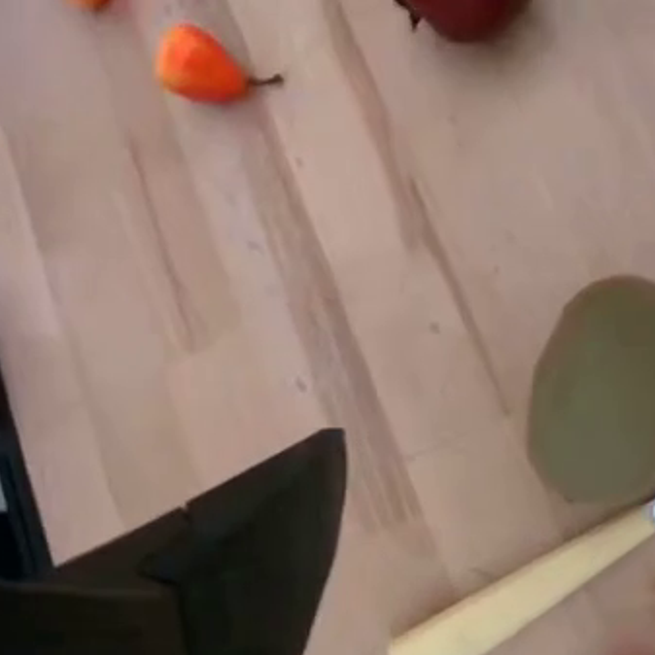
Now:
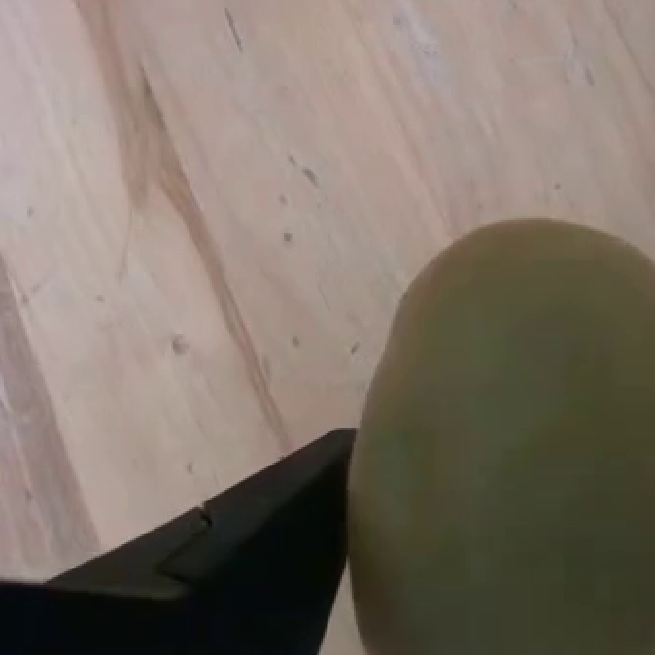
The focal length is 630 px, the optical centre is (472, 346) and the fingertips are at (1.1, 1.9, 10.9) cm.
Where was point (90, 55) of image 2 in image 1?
[380, 167]
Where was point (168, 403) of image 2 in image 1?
[429, 359]
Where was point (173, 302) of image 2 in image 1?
[431, 305]
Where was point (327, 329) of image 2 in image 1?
[519, 320]
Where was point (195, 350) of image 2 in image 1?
[444, 331]
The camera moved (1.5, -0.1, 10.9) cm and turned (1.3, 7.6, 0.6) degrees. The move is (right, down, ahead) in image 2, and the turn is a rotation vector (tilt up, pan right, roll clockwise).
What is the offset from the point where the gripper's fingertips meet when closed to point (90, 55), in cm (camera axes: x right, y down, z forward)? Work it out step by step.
Same point in image 1: (380, 167)
Lens distortion: small
Corrected for the turn = (380, 167) rotated by (-1.3, -7.6, -0.6) degrees = (291, 179)
Disparity in x = 291 − 90 = 201 px
Pixels from centre = 291 − 472 = -181 px
Depth = (focal length × move right − pixels from centre × move ahead) / disparity = (630 × 1.5 − (-181) × 10.9) / 201 = (945 − (-1972.9)) / 201 = 2917.9 / 201 = 14.5 cm
Right of the camera = (x − centre x) × depth / focal length = (90 − 472) × 14.5 / 630 = -8.8 cm
Down from the camera = (y − centre y) × depth / focal length = (55 − 346) × 14.5 / 630 = -6.7 cm
Offset = (right, down, depth) − fingertips = (-8.8, -6.7, 14.5) − (1.1, 1.9, 10.9) = (-9.9, -8.6, 3.6) cm
Is that point where the fingertips would close? no
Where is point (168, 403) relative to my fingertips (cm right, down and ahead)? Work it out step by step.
Same point in image 1: (429, 359)
Lens distortion: small
Corrected for the turn = (429, 359) rotated by (-1.3, -7.6, -0.6) degrees = (344, 375)
Disparity in x = 344 − 168 = 176 px
Pixels from centre = 344 − 472 = -128 px
Depth = (focal length × move right − pixels from centre × move ahead) / disparity = (630 × 1.5 − (-128) × 10.9) / 176 = (945 − (-1395.2)) / 176 = 2340.2 / 176 = 13.3 cm
Right of the camera = (x − centre x) × depth / focal length = (168 − 472) × 13.3 / 630 = -6.4 cm
Down from the camera = (y − centre y) × depth / focal length = (403 − 346) × 13.3 / 630 = 1.2 cm
Offset = (right, down, depth) − fingertips = (-6.4, 1.2, 13.3) − (1.1, 1.9, 10.9) = (-7.5, -0.7, 2.4) cm
Is that point where the fingertips would close? no
